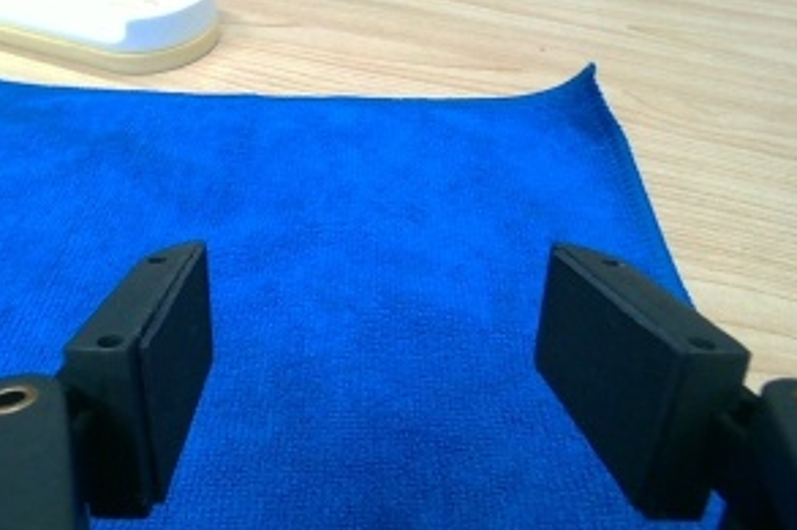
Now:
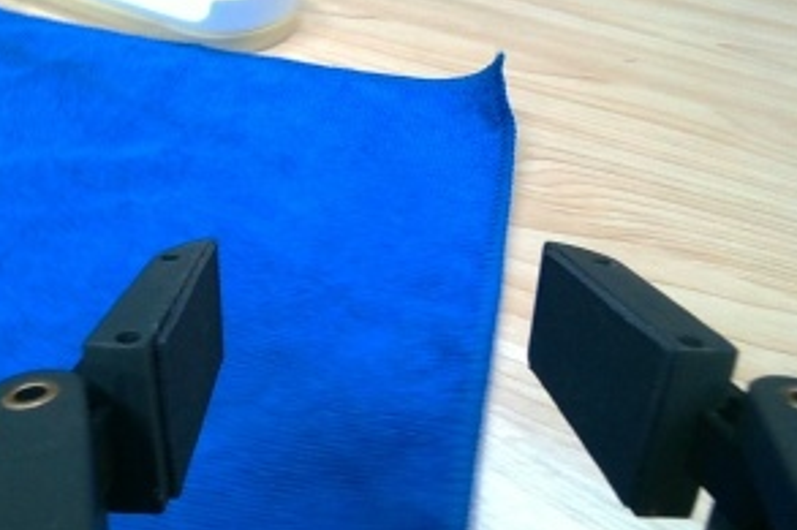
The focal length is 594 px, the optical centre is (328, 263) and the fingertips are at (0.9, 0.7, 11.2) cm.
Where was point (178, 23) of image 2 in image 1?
[95, 45]
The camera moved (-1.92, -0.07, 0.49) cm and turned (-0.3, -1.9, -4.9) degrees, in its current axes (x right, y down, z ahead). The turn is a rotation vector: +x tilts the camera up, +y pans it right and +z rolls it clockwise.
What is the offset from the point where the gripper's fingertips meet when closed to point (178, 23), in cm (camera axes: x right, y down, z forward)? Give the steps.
Match in image 1: (95, 45)
Lens distortion: small
Corrected for the turn = (95, 45) rotated by (0.3, 1.9, 4.9) degrees = (136, 26)
Parallax in x = 136 - 178 = -42 px
Pixels from centre = 136 - 328 = -192 px
Depth = (focal length · move right - pixels from centre · move ahead) / parallax = (594 · (-1.92) - (-192) · 0.49) / (-42) = (-1140.48 - (-94.08)) / (-42) = -1046.4 / (-42) = 24.9 cm
Right of the camera = (x - centre x) · depth / focal length = (178 - 328) · 24.9 / 594 = -6.3 cm
Down from the camera = (y - centre y) · depth / focal length = (23 - 263) · 24.9 / 594 = -10.1 cm
Offset = (right, down, depth) - fingertips = (-6.3, -10.1, 24.9) - (0.9, 0.7, 11.2) = (-7.2, -10.8, 13.7) cm
Would closing now pinch that exact spot? no
